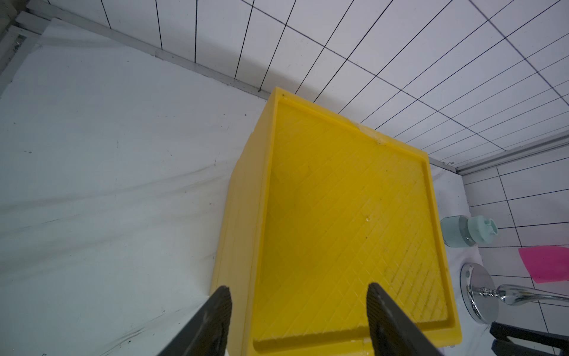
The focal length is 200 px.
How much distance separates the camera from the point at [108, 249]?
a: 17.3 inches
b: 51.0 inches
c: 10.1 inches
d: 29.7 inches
c: 10.1 inches
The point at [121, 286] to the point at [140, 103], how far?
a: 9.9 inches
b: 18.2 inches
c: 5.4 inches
a: 9.9 inches
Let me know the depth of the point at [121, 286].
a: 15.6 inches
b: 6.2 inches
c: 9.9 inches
c: 9.9 inches
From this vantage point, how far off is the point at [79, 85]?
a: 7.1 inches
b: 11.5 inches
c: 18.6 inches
b: 11.5 inches
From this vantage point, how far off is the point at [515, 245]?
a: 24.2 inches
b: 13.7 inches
a: 24.2 inches
